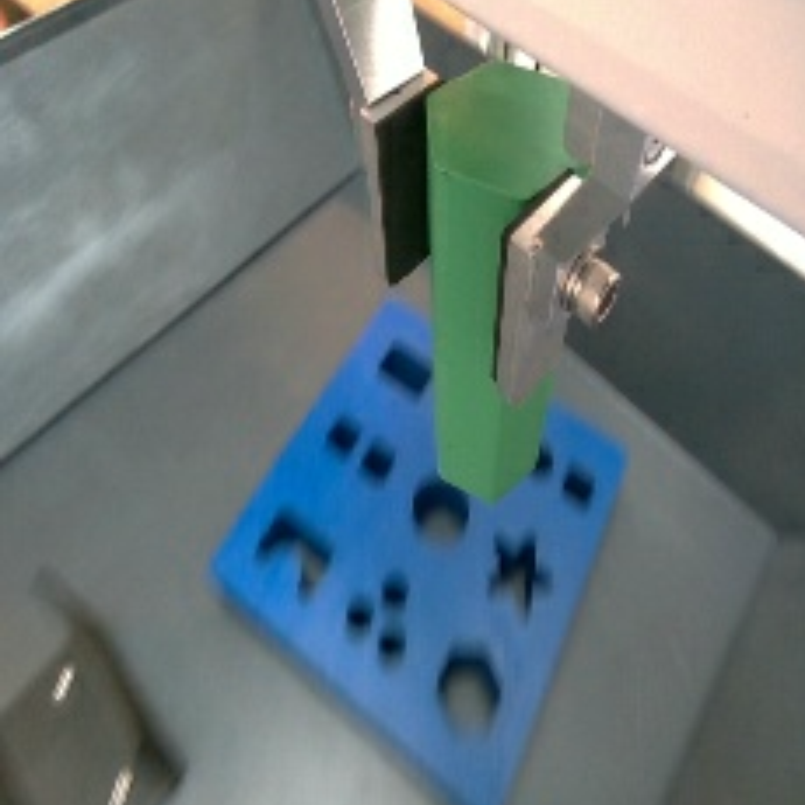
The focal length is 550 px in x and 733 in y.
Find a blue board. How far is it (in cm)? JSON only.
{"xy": [439, 614], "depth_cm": 37.1}
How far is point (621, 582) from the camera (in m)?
0.435
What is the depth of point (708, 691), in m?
0.401
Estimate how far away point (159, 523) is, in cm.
44.7
